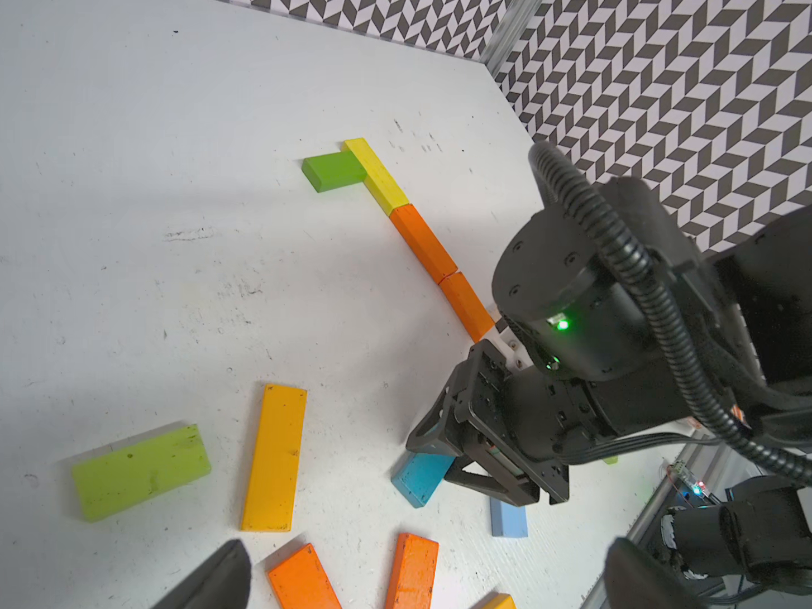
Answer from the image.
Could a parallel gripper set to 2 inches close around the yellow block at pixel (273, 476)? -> yes
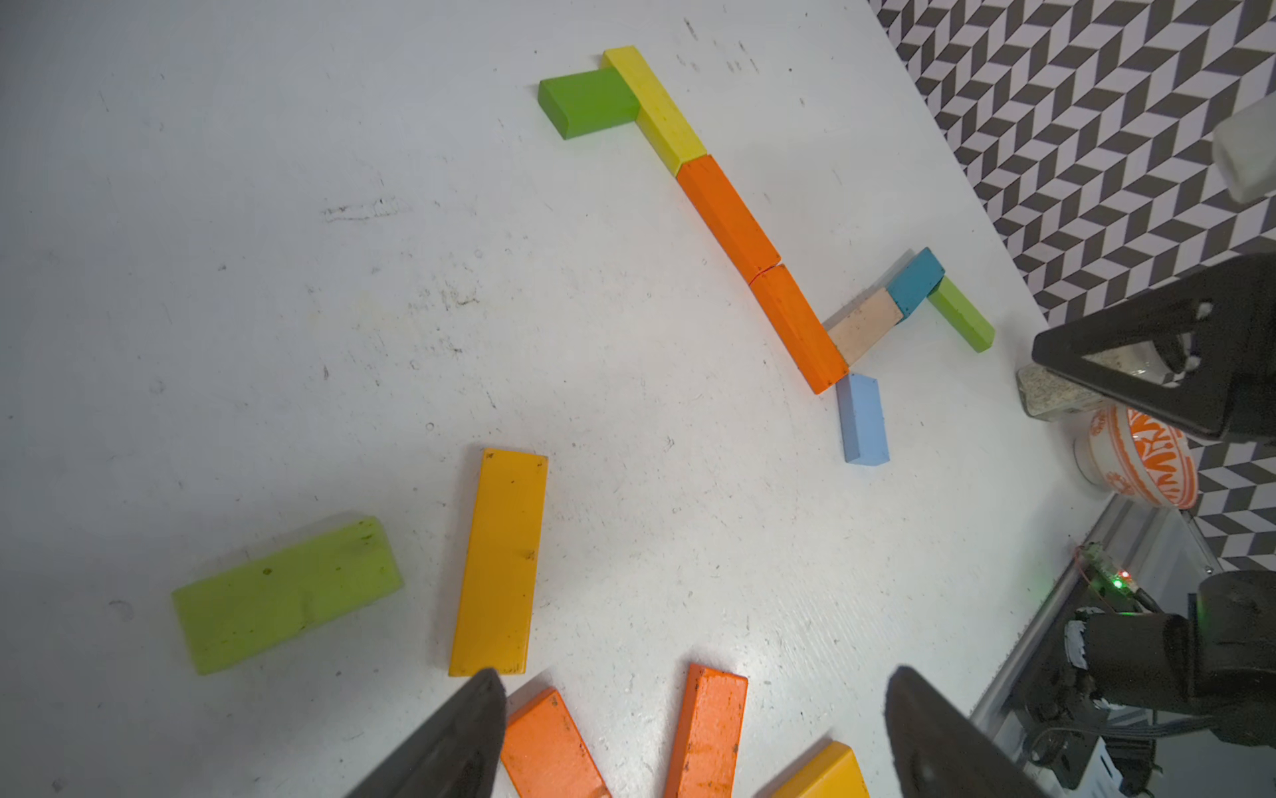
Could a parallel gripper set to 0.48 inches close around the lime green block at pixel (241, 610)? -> no
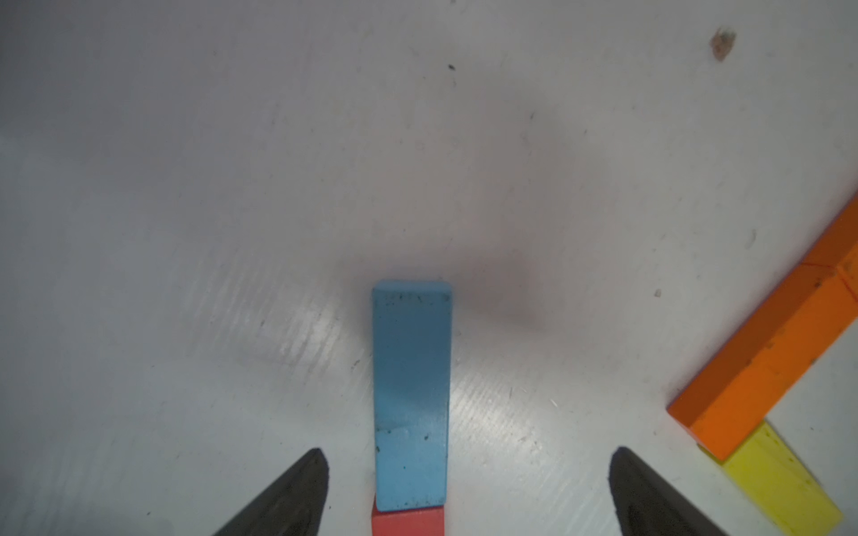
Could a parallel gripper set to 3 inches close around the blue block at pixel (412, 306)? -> yes
